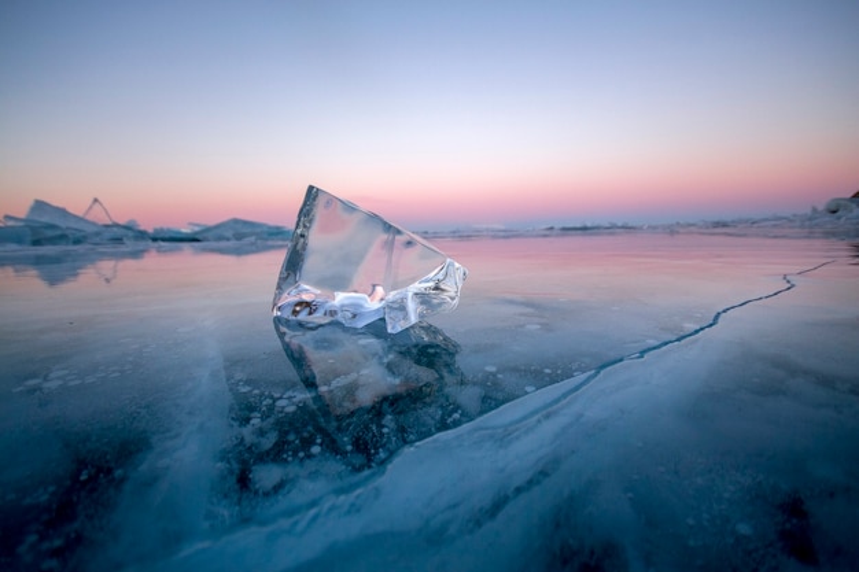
What's the distance to the ice shard at <361, 269> from the camera position?
(a) 70 inches (b) 19 inches (c) 37 inches
Answer: (c) 37 inches
